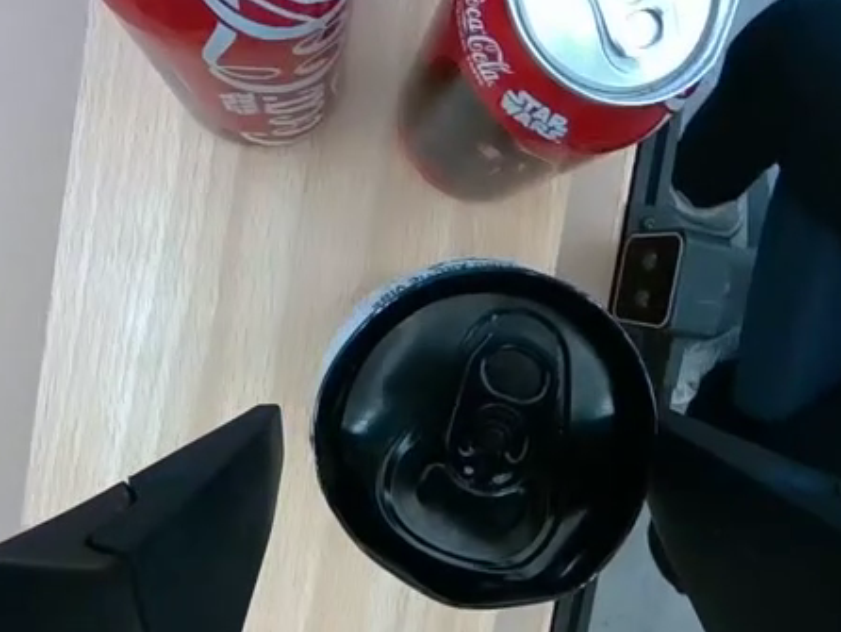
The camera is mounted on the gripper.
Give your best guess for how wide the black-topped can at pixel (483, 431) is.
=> About 5.3 centimetres, judging by the image.
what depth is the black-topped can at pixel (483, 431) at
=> The camera is 9.4 centimetres from the black-topped can at pixel (483, 431).
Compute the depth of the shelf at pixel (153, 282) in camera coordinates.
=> Somewhere near 23.9 centimetres.
